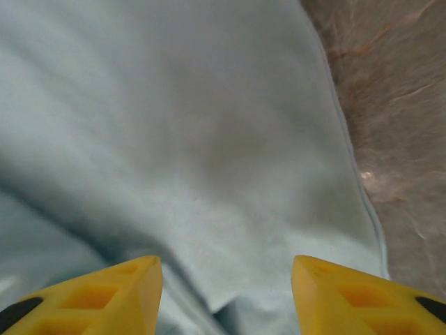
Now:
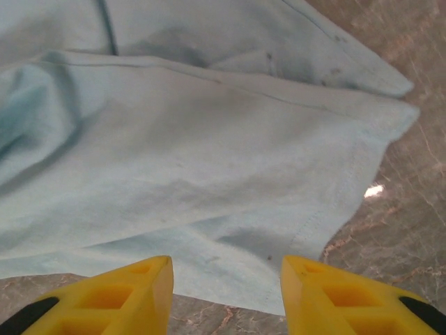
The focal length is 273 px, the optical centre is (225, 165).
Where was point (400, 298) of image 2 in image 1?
on the gripper
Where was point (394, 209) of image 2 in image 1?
out of view
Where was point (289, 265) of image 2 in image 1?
on the gripper
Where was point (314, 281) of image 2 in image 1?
on the gripper
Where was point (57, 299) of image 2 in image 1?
on the gripper
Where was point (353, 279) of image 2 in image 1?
on the gripper
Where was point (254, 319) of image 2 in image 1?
out of view
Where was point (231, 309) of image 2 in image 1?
out of view
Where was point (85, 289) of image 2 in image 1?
on the gripper
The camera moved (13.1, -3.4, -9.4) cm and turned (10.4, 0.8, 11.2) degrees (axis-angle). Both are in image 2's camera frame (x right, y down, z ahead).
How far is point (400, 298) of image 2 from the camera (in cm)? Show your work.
Match in image 1: it moves with the camera, so can't triangulate
Estimated depth ≈ 6.3 cm
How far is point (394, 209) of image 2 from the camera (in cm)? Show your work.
Match in image 1: out of view, so can't triangulate
Estimated depth ≈ 16.1 cm
